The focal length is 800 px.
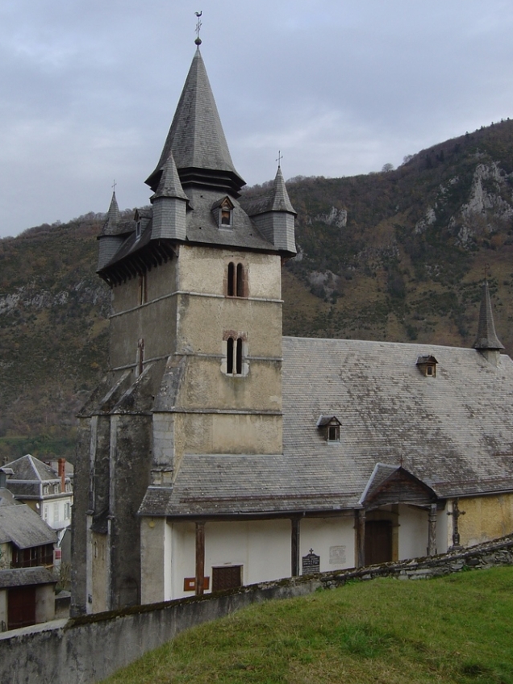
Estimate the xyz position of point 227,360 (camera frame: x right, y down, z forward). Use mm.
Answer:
(-955, 629, 26743)

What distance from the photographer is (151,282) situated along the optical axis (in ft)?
92.5

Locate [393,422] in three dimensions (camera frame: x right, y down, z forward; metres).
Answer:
(5.07, 2.98, 29.93)

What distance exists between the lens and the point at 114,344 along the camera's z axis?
101 feet

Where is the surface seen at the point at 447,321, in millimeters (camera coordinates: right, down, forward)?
(17742, -1921, 74848)

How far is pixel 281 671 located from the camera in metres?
10.5

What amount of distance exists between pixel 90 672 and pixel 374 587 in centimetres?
605

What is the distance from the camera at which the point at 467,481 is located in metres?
29.0

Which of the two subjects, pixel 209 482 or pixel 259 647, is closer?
pixel 259 647

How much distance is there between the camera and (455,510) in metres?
28.2

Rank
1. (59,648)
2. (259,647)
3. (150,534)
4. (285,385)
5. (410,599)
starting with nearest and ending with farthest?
(259,647), (410,599), (59,648), (150,534), (285,385)

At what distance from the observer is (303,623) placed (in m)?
12.3

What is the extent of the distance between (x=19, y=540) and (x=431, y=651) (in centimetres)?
4293

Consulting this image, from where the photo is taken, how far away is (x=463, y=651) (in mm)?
11173

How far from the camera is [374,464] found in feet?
91.5

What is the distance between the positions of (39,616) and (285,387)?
13.9 m

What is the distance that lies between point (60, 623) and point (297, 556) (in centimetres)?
970

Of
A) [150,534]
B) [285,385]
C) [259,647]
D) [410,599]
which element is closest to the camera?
[259,647]

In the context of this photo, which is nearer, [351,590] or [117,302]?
[351,590]

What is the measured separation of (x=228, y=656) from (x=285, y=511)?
13.7m

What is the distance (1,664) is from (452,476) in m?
17.2

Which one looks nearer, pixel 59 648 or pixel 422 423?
pixel 59 648

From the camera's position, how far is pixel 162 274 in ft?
89.5
